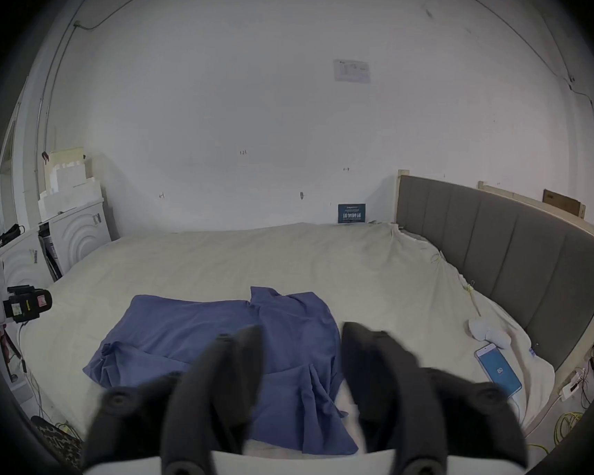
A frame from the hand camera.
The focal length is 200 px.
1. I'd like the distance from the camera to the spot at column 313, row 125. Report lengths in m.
around 1.03 meters
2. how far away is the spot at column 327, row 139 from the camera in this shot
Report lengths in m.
around 1.06 meters
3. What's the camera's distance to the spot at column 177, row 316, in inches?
around 18 inches
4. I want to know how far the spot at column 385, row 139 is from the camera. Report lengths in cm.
around 104 centimeters
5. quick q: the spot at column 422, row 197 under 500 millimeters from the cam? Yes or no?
no
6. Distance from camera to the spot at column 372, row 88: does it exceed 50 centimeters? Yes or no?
yes
